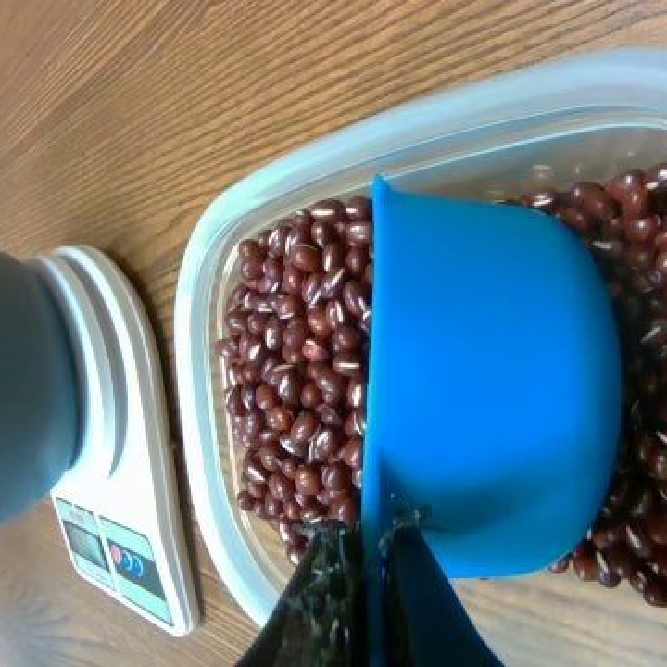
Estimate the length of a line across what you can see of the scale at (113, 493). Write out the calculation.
Physical size ≈ 21.7 cm
Opposite edges: (76, 247), (133, 609)
Size in the image = √((133 − 76)² + (609 − 247)²) = 366 px
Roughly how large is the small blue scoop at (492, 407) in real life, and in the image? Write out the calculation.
Physical size ≈ 6.7 cm
Opposite edges: (486, 574), (500, 206)
Size in the image = √((500 − 486)² + (574 − 206)²) = 368 px
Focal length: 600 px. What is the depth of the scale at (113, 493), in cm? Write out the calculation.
Distance from the camera = focal length × physical size / size in the image = 600 × 21.7 / 366 = 35.6 cm
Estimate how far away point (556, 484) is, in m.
0.102
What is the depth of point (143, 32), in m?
0.304
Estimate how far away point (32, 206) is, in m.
0.435
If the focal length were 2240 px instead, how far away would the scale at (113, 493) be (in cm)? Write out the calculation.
Distance from the camera = focal length × physical size / size in the image = 2240 × 21.7 / 366 = 132.8 cm
